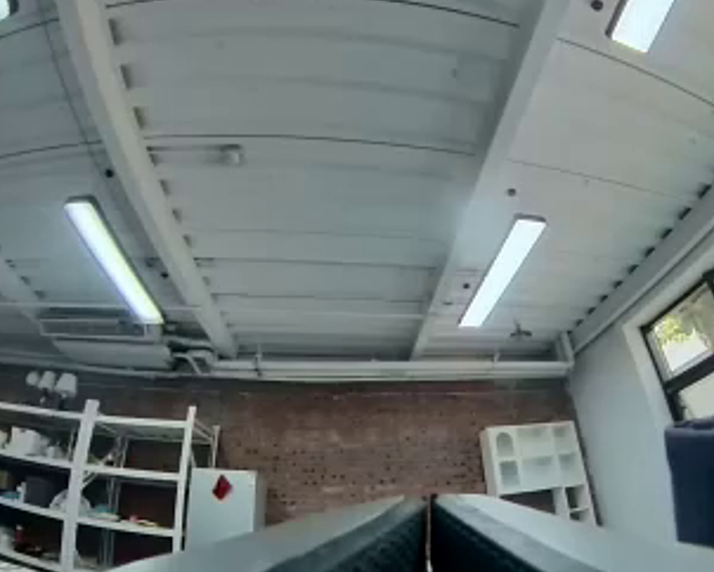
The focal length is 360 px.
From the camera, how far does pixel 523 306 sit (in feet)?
10.500

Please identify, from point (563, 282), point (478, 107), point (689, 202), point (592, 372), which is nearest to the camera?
point (478, 107)

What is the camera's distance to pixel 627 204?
2.104 m

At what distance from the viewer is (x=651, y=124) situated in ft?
5.224

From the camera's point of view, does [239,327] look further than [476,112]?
Yes

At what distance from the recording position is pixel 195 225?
96.28 inches

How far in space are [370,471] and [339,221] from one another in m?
2.360

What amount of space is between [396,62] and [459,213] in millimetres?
1039

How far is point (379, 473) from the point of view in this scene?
124.59 inches

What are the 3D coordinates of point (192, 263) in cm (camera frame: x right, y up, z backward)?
(-126.3, 18.2, -271.4)

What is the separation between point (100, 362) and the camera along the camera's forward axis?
356.9 centimetres

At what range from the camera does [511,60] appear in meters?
1.435

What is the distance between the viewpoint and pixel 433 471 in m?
3.180

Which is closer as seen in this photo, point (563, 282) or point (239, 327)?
point (563, 282)

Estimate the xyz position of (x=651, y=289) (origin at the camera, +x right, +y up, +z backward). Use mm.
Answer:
(2632, 19, -2555)

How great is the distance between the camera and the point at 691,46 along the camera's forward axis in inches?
46.31

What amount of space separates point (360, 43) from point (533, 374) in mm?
3568

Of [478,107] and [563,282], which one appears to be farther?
[563,282]

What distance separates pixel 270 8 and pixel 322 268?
1805 millimetres

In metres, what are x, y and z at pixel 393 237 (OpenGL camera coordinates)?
(0.254, 0.345, -2.515)

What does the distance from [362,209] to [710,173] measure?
98.96 inches

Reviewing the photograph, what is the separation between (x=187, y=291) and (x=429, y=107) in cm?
218.3

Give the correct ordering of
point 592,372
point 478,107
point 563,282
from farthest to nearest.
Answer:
1. point 592,372
2. point 563,282
3. point 478,107
